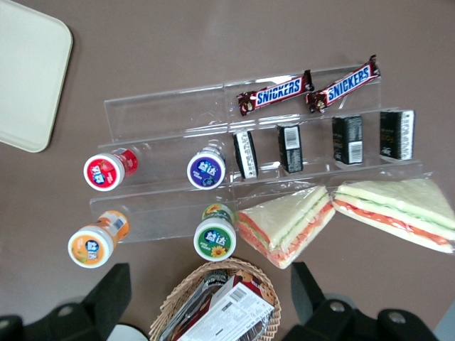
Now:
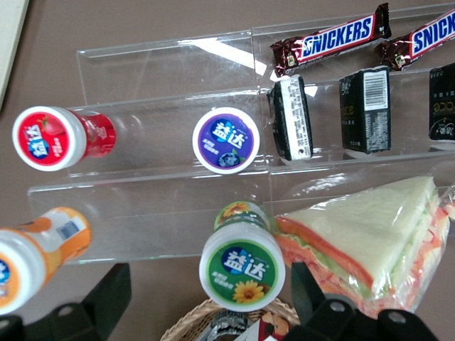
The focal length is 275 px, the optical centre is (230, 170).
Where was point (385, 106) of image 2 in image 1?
[298, 146]
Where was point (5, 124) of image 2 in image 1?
[53, 149]
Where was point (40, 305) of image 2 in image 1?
[84, 275]
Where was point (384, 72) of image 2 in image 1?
[296, 127]
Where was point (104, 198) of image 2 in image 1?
[136, 204]
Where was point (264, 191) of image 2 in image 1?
[229, 197]
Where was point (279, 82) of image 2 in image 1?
[235, 134]
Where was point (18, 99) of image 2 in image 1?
[62, 132]
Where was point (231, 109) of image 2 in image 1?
[208, 154]
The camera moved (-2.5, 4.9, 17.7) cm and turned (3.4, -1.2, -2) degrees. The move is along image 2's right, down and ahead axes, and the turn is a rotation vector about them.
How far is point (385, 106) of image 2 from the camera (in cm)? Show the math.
Same point in image 1: (298, 146)
Lens distortion: small
With the camera's turn undone = (298, 146) rotated by (-3.4, 1.2, 2) degrees = (304, 165)
Parallax in x = 304 - 385 = -81 px
Pixels from centre = 304 - 230 = 74 px
Depth = (focal length × move right - pixels from centre × move ahead) / parallax = (275 × (-2.5) - 74 × 17.7) / (-81) = (-687.5 - 1309.8) / (-81) = -1997.3 / (-81) = 24.7 cm
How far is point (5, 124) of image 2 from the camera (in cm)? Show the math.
Same point in image 1: (53, 149)
Lens distortion: small
With the camera's turn undone = (53, 149) rotated by (-3.4, 1.2, 2) degrees = (62, 160)
Parallax in x = 62 - 5 = 57 px
Pixels from centre = 62 - 230 = -168 px
Depth = (focal length × move right - pixels from centre × move ahead) / parallax = (275 × (-2.5) - (-168) × 17.7) / 57 = (-687.5 - (-2973.6)) / 57 = 2286.1 / 57 = 40.1 cm
